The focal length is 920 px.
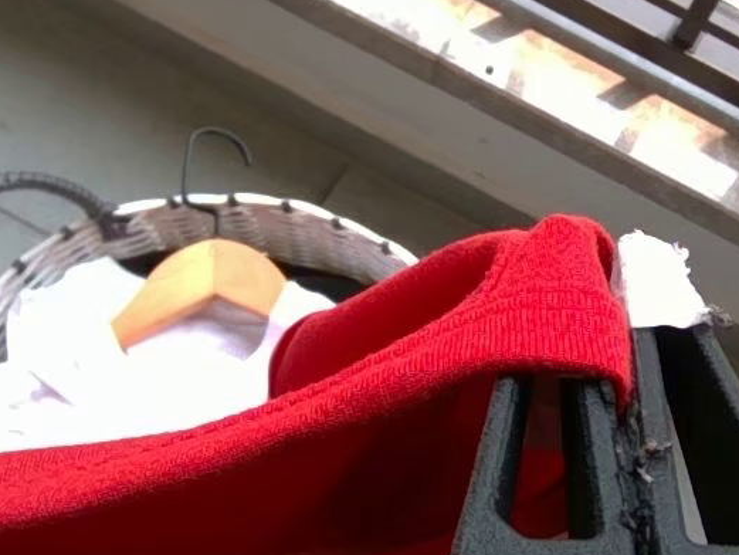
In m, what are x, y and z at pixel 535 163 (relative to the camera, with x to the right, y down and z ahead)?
(0.162, -0.110, 0.875)

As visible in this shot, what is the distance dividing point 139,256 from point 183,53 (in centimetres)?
41.4

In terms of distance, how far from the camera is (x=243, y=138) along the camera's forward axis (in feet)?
3.425

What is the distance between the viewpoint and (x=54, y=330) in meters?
0.654

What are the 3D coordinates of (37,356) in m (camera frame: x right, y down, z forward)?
(-0.213, 0.052, 0.646)

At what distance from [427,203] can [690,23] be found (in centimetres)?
37.9

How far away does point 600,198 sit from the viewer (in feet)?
2.875

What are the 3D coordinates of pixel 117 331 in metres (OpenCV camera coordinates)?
(-0.162, 0.036, 0.643)

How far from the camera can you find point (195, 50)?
102.2 centimetres

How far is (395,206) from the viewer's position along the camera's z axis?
3.343 ft

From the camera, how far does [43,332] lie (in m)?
0.656

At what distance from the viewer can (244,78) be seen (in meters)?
1.018

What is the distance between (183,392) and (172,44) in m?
0.536

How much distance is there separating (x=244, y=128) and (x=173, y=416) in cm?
49.8

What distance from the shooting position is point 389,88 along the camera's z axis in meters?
0.902

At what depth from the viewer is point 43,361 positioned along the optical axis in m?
0.644
